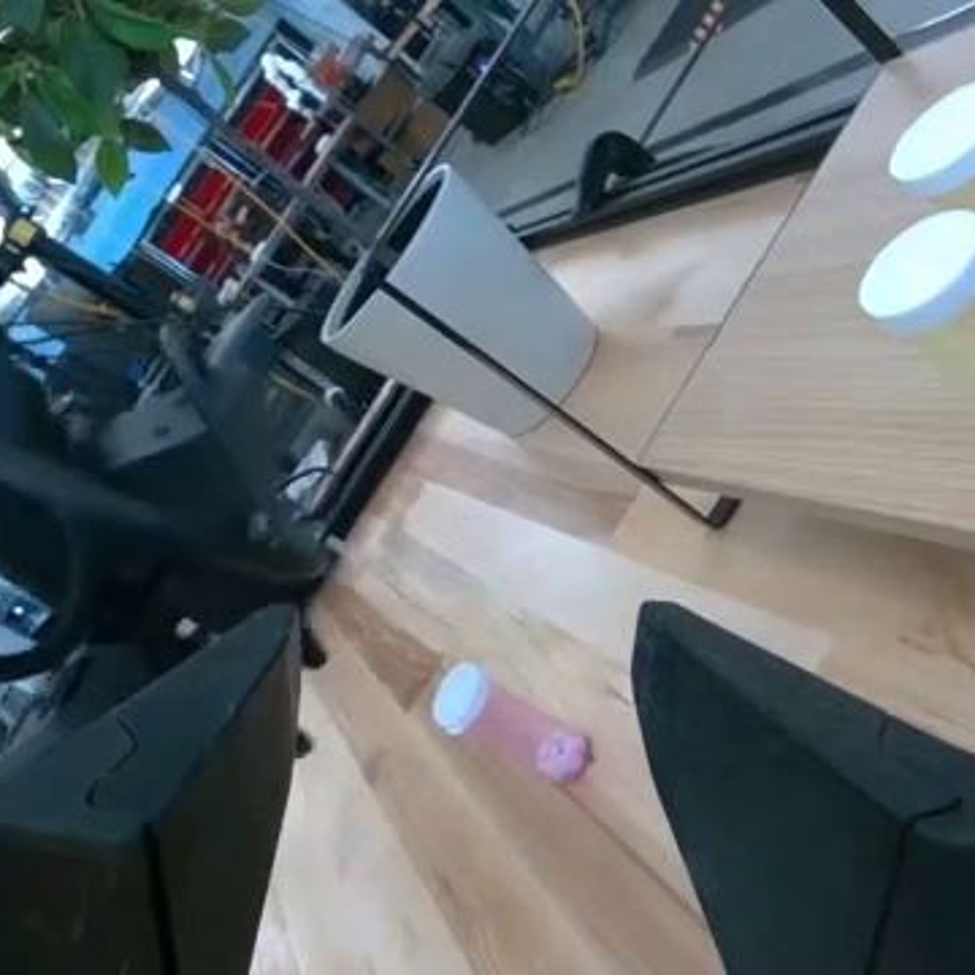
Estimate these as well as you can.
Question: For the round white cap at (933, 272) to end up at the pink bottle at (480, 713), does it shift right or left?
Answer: left

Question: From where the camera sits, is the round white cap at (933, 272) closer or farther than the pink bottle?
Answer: closer

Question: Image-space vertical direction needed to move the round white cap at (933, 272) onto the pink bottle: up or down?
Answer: down

